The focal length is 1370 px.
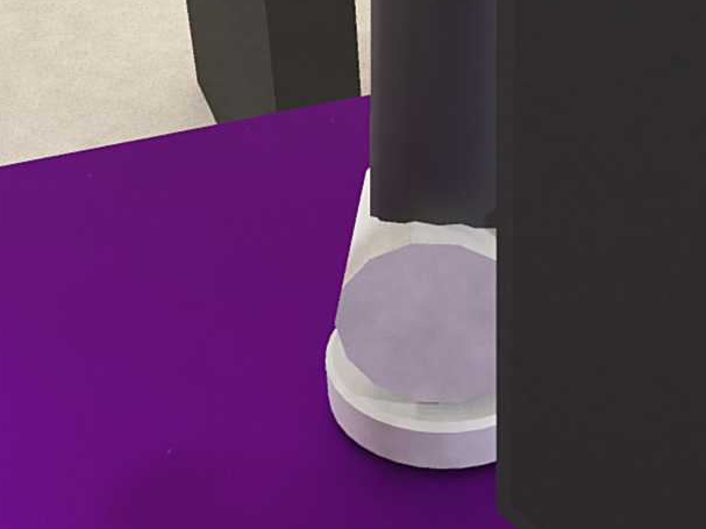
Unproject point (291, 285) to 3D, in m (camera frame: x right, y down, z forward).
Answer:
(-0.042, 0.014, 0.932)

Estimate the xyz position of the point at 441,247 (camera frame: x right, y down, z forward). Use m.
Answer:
(0.045, -0.009, 0.700)

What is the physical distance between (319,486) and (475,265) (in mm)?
164

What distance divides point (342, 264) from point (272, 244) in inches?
2.25

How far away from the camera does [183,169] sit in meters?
1.066

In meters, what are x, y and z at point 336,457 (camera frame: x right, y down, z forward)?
(-0.009, 0.111, 0.791)

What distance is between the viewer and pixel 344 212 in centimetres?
100.3

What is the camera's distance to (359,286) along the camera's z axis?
721 millimetres

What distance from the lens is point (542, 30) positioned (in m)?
0.408

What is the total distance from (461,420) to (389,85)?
195mm

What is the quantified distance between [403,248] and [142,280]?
298mm

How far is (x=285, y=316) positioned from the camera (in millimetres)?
904

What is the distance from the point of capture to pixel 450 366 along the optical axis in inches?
29.34

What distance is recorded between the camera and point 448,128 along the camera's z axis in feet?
2.229

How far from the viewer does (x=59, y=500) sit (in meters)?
0.777

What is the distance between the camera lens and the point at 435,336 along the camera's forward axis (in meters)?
0.734

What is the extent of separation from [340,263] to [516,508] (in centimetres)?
43.4
